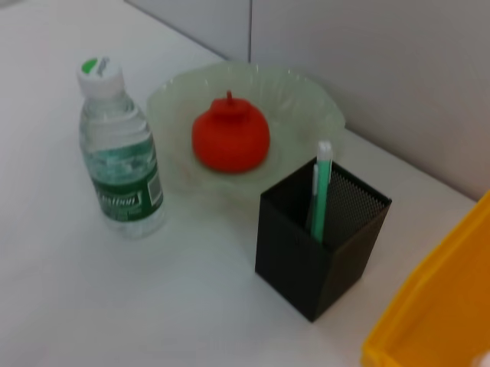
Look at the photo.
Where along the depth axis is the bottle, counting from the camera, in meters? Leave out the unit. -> 0.381
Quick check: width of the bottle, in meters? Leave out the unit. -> 0.059
